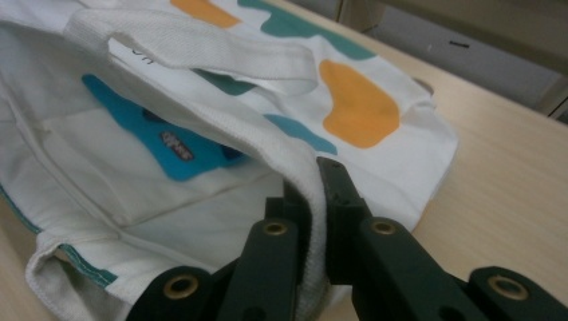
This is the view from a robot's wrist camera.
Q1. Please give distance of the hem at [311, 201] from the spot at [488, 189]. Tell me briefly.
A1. Approximately 30.1 cm.

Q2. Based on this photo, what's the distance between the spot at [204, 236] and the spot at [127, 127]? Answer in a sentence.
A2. It comes to 13.8 cm.

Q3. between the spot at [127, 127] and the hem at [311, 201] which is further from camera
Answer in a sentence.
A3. It would be the spot at [127, 127].

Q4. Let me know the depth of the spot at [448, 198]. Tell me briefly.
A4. Roughly 29.0 cm.

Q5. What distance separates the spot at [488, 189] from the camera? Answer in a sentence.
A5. I'd say 30.3 cm.

